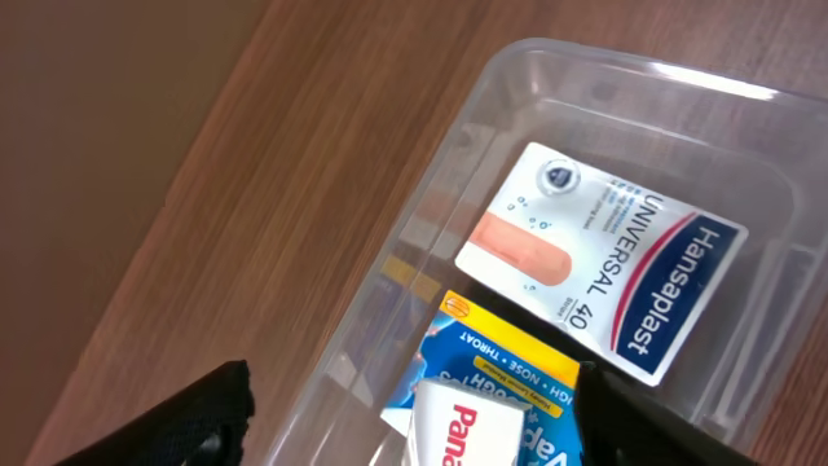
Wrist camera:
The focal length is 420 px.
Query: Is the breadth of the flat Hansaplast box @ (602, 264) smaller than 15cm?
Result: Yes
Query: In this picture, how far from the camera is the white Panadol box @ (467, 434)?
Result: Close to 18.4cm.
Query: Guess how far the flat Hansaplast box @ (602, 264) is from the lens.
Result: Around 19.4cm.
